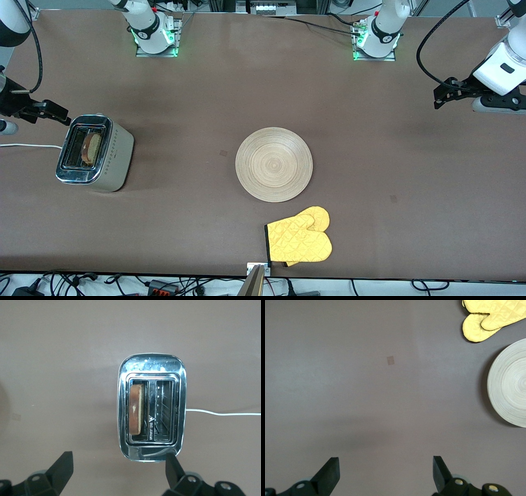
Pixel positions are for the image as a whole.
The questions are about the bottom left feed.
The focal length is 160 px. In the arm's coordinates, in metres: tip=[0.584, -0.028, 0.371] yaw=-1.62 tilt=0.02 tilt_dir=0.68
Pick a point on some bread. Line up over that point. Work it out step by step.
Bread: pixel (137, 409)
Going straight down, the gripper lands at: (127, 416)
Offset right in the image: about 0.022 m
Offset up in the image: about 0.024 m
Image right, in the arm's axes = (cos(yaw), sin(yaw)) = (cos(-1.62), sin(-1.62)) = (-0.049, -0.999)
Image up, in the arm's axes = (-sin(yaw), cos(yaw)) = (0.999, -0.049)
Move = offset right * image right + offset up * image up = 0.022 * (-0.049, -0.999) + 0.024 * (0.999, -0.049) = (0.023, -0.023) m
Goal = tip + move = (0.584, -0.028) + (0.023, -0.023) = (0.607, -0.051) m
Distance to move = sqrt(0.023^2 + (-0.023)^2) = 0.033 m
Lined up before moving (within 0.02 m)? 0.033 >= 0.02, so no
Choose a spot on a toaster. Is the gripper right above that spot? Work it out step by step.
Toaster: pixel (152, 370)
Going straight down, the gripper lands at: (127, 416)
Offset right in the image: about 0.056 m
Offset up in the image: about 0.102 m
Image right, in the arm's axes = (cos(yaw), sin(yaw)) = (cos(-1.62), sin(-1.62)) = (-0.049, -0.999)
Image up, in the arm's axes = (-sin(yaw), cos(yaw)) = (0.999, -0.049)
Move = offset right * image right + offset up * image up = 0.056 * (-0.049, -0.999) + 0.102 * (0.999, -0.049) = (0.099, -0.061) m
Goal = tip + move = (0.584, -0.028) + (0.099, -0.061) = (0.683, -0.089) m
Distance to move = sqrt(0.099^2 + (-0.061)^2) = 0.116 m
Lined up (within 0.02 m)? 0.116 >= 0.02, so no
